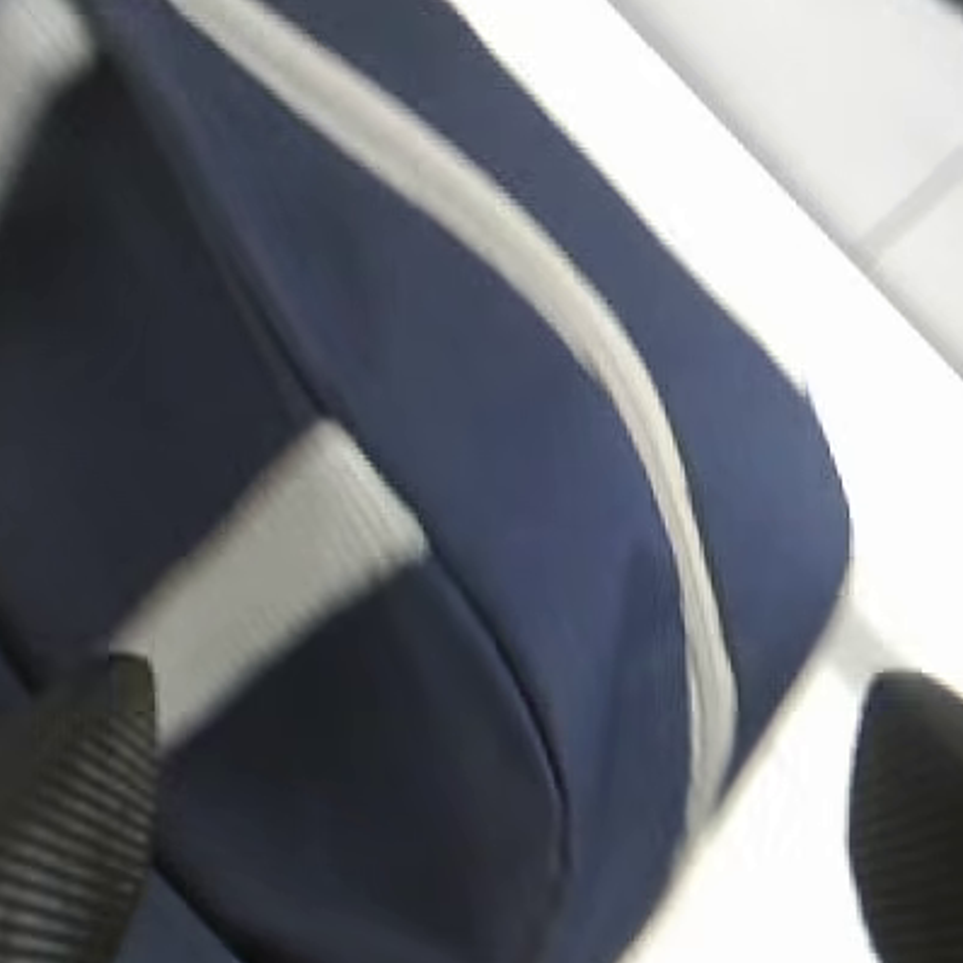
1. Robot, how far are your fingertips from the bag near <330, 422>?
2.5 in
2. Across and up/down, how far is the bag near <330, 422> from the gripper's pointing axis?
1.0 in to the left, then 0.8 in up
